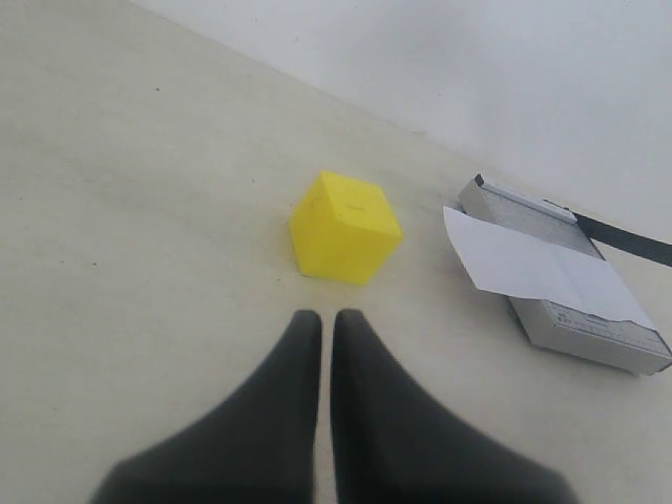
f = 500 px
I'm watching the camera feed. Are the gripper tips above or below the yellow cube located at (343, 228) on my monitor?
Below.

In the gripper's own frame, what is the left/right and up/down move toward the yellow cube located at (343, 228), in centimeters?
1.4 right, then 5.8 down

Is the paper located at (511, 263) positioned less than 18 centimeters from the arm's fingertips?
Nope.

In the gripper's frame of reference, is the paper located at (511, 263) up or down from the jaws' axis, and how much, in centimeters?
13.8 down

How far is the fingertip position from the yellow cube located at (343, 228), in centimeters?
24.7

